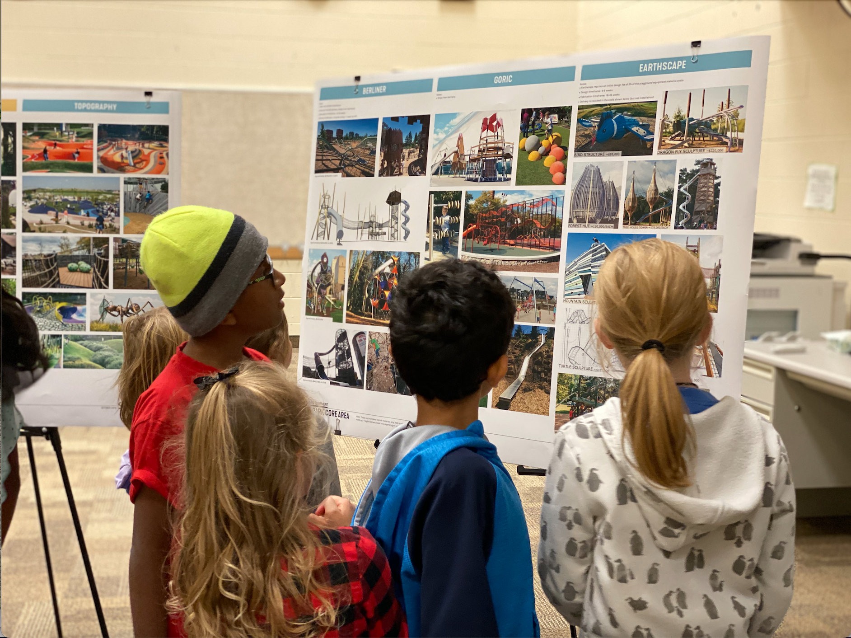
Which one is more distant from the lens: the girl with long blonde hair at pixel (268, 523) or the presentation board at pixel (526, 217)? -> the presentation board
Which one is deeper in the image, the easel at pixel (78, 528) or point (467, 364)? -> the easel at pixel (78, 528)
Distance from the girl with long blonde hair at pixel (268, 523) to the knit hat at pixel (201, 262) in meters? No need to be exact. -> 0.5 m
